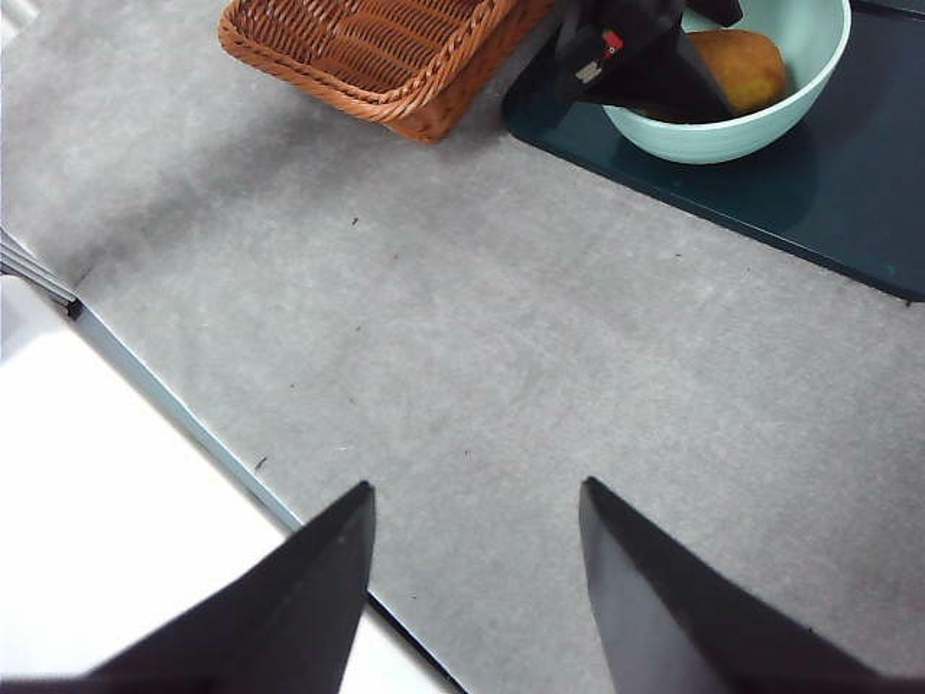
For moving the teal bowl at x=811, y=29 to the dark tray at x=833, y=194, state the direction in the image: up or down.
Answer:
down
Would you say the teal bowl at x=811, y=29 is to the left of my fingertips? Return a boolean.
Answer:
false
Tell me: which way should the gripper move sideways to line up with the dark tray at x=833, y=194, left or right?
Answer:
right
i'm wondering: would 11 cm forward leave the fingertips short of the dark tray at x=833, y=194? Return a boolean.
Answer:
true
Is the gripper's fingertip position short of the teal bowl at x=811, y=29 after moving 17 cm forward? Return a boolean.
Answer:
true
